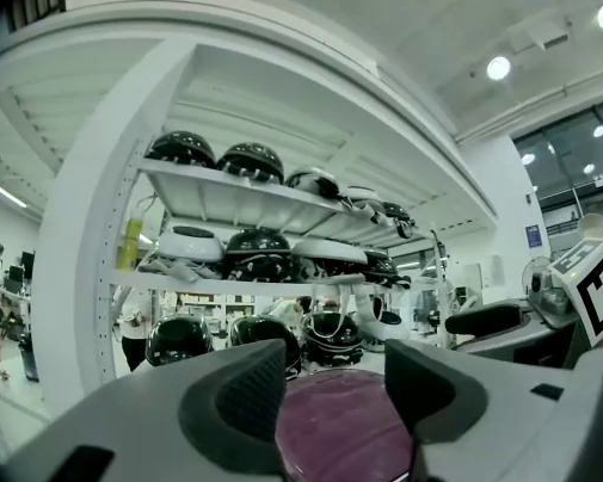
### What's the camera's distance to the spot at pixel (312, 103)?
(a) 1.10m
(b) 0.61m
(a) 1.10m

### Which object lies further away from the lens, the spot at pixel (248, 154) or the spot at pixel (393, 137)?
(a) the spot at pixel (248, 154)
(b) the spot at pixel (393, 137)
(b) the spot at pixel (393, 137)

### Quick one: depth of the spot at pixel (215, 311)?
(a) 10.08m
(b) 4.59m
(b) 4.59m

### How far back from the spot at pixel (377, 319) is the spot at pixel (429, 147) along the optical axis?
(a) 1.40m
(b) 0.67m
(b) 0.67m

